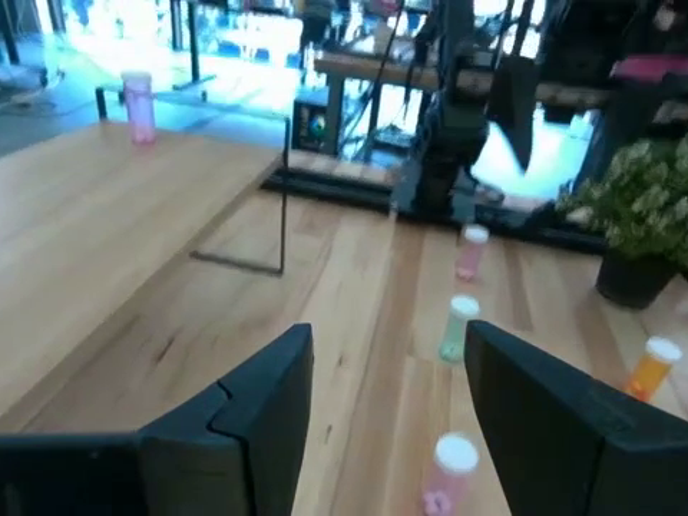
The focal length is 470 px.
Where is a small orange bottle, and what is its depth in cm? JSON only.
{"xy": [664, 353], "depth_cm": 39.7}
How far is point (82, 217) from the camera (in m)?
0.31
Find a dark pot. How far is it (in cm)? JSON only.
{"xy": [632, 280], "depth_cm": 53.7}
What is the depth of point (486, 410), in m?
0.09
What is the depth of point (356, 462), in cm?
34.2
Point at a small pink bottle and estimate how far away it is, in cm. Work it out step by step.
Position in the image: (476, 231)
Edges: (465, 280), (478, 226)
Span in the image = √((478 − 465)² + (280 − 226)²) = 56 px
Actual span ≈ 7.0 cm
Depth = focal length × actual span ÷ span in the image = 470 × 7.0 ÷ 56 = 58.8 cm
